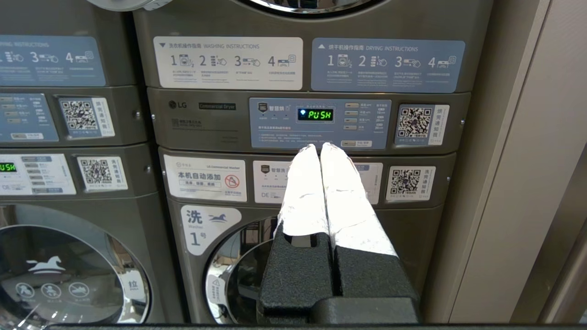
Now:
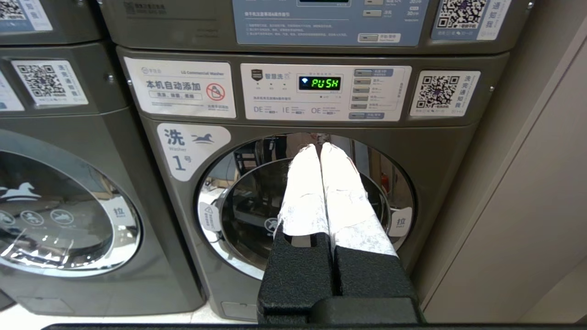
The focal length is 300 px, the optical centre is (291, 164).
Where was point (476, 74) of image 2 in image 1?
[432, 168]
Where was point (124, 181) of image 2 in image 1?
[143, 255]
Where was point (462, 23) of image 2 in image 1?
[415, 134]
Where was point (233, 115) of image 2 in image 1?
[244, 199]
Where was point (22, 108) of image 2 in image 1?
[74, 192]
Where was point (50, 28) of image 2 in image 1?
[113, 134]
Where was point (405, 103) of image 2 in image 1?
[381, 190]
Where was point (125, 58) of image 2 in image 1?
[165, 156]
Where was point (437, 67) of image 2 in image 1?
[402, 163]
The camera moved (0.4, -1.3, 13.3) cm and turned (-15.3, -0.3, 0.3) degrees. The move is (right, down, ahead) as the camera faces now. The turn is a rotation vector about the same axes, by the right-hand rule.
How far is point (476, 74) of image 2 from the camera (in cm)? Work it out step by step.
In image 1: (432, 168)
Lens distortion: small
Corrected for the turn = (432, 168) rotated by (15.3, 0.3, -0.3) degrees = (438, 85)
Parallax in x = 438 - 476 = -38 px
Pixels from centre = 438 - 291 = 147 px
Depth = (focal length * move right - pixels from centre * move ahead) / parallax = (300 * 0.4 - 147 * 13.3) / (-38) = (120 - 1955.1) / (-38) = -1835.1 / (-38) = 48.3 cm
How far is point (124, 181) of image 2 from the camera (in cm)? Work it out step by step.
In image 1: (143, 255)
Lens distortion: small
Corrected for the turn = (143, 255) rotated by (15.3, 0.3, -0.3) degrees = (152, 173)
Parallax in x = 152 - 124 = 28 px
Pixels from centre = 152 - 291 = -139 px
Depth = (focal length * move right - pixels from centre * move ahead) / parallax = (300 * 0.4 - (-139) * 13.3) / 28 = (120 - (-1848.7)) / 28 = 1968.7 / 28 = 70.3 cm
